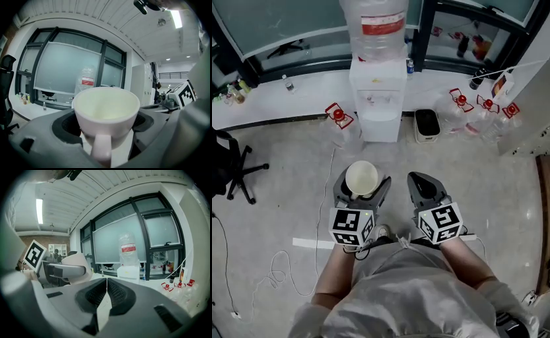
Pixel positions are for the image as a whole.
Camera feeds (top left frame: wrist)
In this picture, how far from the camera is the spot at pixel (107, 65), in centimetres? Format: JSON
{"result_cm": 141}
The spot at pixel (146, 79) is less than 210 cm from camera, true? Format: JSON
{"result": true}
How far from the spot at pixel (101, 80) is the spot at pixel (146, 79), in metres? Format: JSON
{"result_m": 1.25}
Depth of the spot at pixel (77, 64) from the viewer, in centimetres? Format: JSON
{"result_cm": 103}
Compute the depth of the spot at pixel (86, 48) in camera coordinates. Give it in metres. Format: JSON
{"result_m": 1.14}
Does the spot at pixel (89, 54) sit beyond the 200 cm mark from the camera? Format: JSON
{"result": false}
